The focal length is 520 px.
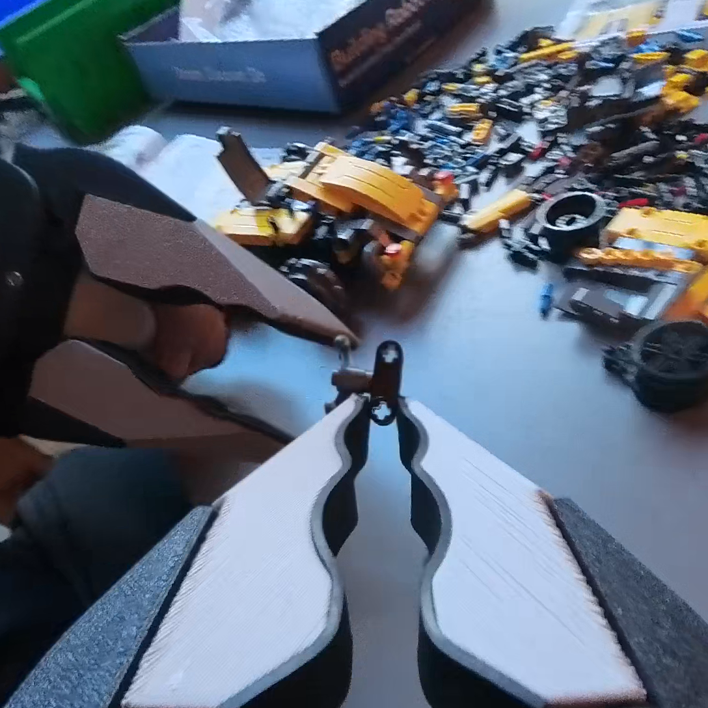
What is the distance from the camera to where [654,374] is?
0.188 metres

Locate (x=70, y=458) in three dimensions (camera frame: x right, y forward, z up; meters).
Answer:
(-0.243, 0.464, -0.097)

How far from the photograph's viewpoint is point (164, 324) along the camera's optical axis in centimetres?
22.8

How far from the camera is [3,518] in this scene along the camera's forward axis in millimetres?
1123

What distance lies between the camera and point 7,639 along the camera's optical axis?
0.258 m

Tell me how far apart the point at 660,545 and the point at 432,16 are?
50.7 cm

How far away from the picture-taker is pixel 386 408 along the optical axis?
14.7 cm

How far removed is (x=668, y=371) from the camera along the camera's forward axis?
0.630 feet

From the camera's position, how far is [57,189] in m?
0.197

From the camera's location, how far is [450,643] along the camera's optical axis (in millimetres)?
63

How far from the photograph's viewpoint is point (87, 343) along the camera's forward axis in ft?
0.608

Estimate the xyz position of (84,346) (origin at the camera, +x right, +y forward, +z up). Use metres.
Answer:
(-0.088, 0.185, -0.001)

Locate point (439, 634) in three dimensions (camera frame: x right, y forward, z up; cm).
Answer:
(1.2, 6.5, -3.9)
